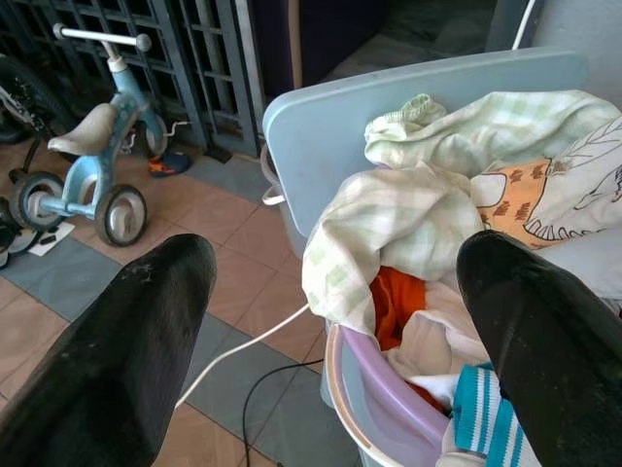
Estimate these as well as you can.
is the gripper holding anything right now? no, the gripper's fingers are open with nothing held between them.
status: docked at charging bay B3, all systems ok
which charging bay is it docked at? bay B3
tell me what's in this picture a gripper's two black fingers are over a tiled floor and a laundry basket full of clothes, with a child's trike near a metal gate.
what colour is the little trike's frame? it's light blue.
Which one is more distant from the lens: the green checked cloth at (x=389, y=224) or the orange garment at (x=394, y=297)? The orange garment
